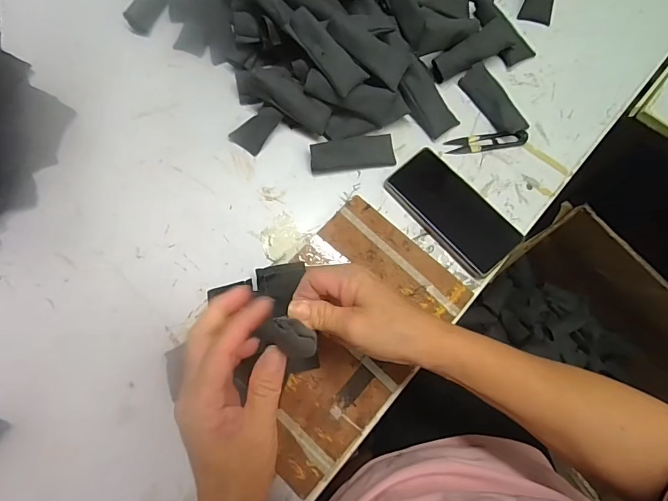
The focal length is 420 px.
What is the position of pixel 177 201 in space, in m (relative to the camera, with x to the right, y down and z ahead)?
(-0.190, -0.060, 0.511)

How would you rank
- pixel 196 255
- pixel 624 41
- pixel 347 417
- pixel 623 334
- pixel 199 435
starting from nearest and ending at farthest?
pixel 199 435
pixel 347 417
pixel 196 255
pixel 624 41
pixel 623 334

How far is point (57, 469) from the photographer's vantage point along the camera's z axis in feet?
1.454

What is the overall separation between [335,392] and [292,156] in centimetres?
28.2

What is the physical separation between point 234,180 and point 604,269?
70.8cm

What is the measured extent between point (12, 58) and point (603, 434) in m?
0.776

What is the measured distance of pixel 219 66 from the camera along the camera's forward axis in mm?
555

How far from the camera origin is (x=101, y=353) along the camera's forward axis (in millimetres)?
465

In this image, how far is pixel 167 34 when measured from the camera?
567mm

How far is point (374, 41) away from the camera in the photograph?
0.471 m

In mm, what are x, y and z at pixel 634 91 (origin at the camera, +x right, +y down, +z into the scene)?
(387, -205, 521)

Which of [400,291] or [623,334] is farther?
[623,334]

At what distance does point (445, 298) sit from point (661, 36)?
47.0 centimetres

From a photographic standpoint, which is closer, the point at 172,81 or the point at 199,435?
the point at 199,435

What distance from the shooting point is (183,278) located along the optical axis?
1.590 ft

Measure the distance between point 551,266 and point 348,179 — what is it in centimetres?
61.4

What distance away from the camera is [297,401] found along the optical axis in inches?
17.12

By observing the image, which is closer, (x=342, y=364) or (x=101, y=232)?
(x=342, y=364)

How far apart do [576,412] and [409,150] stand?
33.3 cm

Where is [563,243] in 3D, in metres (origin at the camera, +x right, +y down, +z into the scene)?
(0.470, -0.015, 0.845)

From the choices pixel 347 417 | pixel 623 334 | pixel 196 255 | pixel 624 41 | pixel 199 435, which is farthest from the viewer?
pixel 623 334

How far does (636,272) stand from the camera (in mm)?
723

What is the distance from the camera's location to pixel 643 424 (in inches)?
10.89
